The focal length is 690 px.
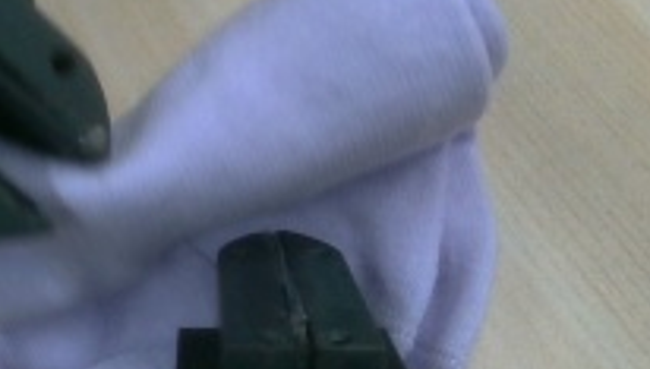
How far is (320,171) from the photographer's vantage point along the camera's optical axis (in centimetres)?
8.0

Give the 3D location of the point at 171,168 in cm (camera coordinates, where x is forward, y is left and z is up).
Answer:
(7.8, 1.8, 0.2)

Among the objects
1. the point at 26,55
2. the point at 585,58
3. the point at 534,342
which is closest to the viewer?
the point at 26,55

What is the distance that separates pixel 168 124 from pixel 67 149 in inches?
0.47

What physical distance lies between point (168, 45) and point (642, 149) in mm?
99

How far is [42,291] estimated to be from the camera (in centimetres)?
8.7

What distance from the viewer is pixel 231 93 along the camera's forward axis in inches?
3.14

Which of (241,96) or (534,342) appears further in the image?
(534,342)

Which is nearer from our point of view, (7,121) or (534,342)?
(7,121)

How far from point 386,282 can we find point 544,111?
0.229ft

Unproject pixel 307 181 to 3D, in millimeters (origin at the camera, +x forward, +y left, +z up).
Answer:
(79, 2, 0)

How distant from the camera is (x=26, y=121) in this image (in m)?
0.074

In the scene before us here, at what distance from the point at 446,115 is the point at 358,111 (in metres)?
0.011

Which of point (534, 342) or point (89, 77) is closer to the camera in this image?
point (89, 77)

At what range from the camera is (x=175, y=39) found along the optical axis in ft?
0.509

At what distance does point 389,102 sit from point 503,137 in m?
0.067

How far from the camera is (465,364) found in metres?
0.117

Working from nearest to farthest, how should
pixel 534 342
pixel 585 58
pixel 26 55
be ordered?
pixel 26 55 → pixel 534 342 → pixel 585 58

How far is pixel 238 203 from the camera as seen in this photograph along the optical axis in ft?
0.264

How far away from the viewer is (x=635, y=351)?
0.124 metres

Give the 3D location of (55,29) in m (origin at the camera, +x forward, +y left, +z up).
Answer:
(0.074, 0.030, 0.017)

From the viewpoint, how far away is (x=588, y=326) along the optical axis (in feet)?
0.413

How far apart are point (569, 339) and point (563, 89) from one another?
52mm
